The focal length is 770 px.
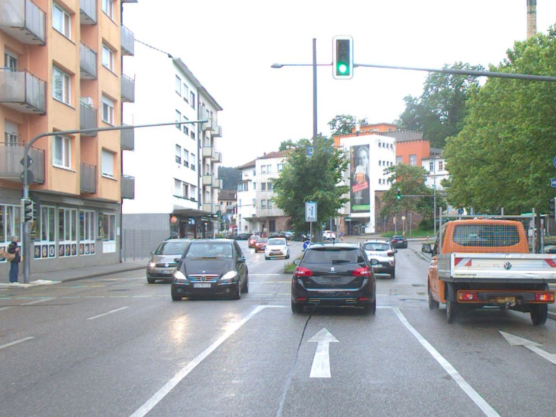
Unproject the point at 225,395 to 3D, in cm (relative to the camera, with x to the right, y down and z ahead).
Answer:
(-50, 171, 748)

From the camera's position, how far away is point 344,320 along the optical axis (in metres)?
14.3

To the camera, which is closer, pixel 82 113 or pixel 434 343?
pixel 434 343

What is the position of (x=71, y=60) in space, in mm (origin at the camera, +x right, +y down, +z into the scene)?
(-9845, -6758, 38438)

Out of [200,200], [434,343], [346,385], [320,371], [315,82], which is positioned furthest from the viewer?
[200,200]

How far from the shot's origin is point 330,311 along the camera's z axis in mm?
16401

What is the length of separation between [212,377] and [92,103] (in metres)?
36.5

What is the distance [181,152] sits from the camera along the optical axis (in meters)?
71.6

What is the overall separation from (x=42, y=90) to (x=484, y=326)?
2637 centimetres

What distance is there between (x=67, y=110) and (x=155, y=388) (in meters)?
31.7

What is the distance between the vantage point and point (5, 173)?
3243cm

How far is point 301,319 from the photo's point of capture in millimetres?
14626

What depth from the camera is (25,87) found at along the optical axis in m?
32.6

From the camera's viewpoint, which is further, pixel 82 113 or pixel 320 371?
pixel 82 113

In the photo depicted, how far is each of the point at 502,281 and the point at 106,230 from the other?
38.7m

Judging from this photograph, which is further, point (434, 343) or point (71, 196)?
point (71, 196)

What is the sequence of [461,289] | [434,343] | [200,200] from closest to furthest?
1. [434,343]
2. [461,289]
3. [200,200]

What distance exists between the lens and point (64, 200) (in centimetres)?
3972

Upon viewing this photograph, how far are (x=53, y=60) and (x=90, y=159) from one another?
313 inches

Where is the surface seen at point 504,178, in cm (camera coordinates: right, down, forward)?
(1546, -195, 5172)

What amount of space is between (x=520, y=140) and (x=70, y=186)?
21.7 m

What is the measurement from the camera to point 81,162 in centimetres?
3980

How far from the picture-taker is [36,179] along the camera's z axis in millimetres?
33853
